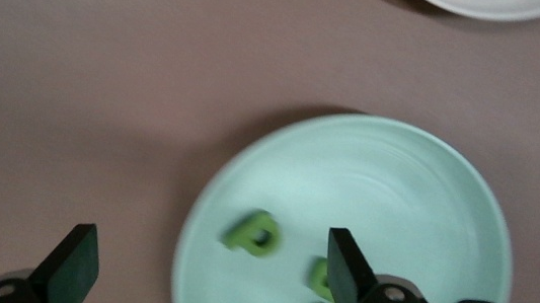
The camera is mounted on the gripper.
[request] Would the test x < width / 2 evaluate to true for the green plate located at (375, 176)?
[reply] No
[request] Would a gripper entering from the right border of the photo reach the green plate located at (375, 176) sooner than one entering from the left border?
[reply] Yes
